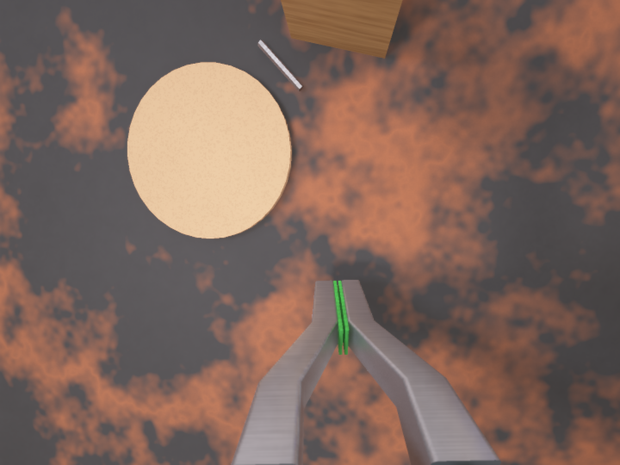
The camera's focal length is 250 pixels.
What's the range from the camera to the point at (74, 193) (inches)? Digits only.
6.1

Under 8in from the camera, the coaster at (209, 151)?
Yes.

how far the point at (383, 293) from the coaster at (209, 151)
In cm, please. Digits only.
12.2

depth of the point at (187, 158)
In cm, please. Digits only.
14.0

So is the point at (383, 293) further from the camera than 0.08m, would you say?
Yes.

